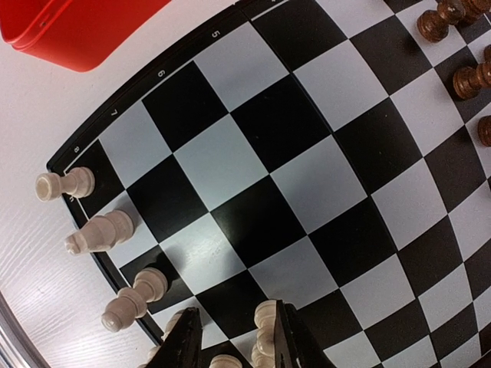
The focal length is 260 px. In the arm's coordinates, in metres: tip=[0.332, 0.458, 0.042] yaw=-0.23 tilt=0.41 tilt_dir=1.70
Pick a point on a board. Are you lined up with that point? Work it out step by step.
Board: pixel (294, 157)
Spot straight below the gripper: (246, 290)
Gap right in the picture ≈ 0.021 m
Gap up in the picture ≈ 0.061 m
Picture right, in the arm's axes = (cos(yaw), sin(yaw)) = (cos(-0.23), sin(-0.23)) = (0.974, -0.228)
Picture up, in the arm's axes = (-sin(yaw), cos(yaw)) = (0.228, 0.974)
Move = gap right · picture right + gap up · picture up = 0.021 · (0.974, -0.228) + 0.061 · (0.228, 0.974) = (0.034, 0.055) m
Target = tip + move = (0.332, 0.458) + (0.034, 0.055) = (0.366, 0.513) m
Distance to move = √(0.034² + 0.055²) = 0.065 m
Lined up (within 0.02 m)? 0.065 ≥ 0.02, so no
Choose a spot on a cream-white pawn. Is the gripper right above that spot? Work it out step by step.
Cream-white pawn: pixel (128, 307)
Spot straight below the gripper: (246, 290)
Gap right in the picture ≈ -0.046 m
Gap up in the picture ≈ 0.002 m
Picture right, in the arm's axes = (cos(yaw), sin(yaw)) = (cos(-0.23), sin(-0.23)) = (0.974, -0.228)
Picture up, in the arm's axes = (-sin(yaw), cos(yaw)) = (0.228, 0.974)
Move = gap right · picture right + gap up · picture up = -0.046 · (0.974, -0.228) + 0.002 · (0.228, 0.974) = (-0.044, 0.012) m
Target = tip + move = (0.332, 0.458) + (-0.044, 0.012) = (0.288, 0.470) m
Distance to move = √((-0.044)² + 0.012²) = 0.046 m
Lined up (within 0.02 m)? 0.046 ≥ 0.02, so no
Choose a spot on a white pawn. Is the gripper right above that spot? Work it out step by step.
White pawn: pixel (77, 183)
Spot straight below the gripper: (246, 290)
Gap right in the picture ≈ -0.083 m
Gap up in the picture ≈ 0.051 m
Picture right, in the arm's axes = (cos(yaw), sin(yaw)) = (cos(-0.23), sin(-0.23)) = (0.974, -0.228)
Picture up, in the arm's axes = (-sin(yaw), cos(yaw)) = (0.228, 0.974)
Move = gap right · picture right + gap up · picture up = -0.083 · (0.974, -0.228) + 0.051 · (0.228, 0.974) = (-0.069, 0.069) m
Target = tip + move = (0.332, 0.458) + (-0.069, 0.069) = (0.263, 0.527) m
Distance to move = √((-0.069)² + 0.069²) = 0.098 m
Lined up (within 0.02 m)? 0.098 ≥ 0.02, so no
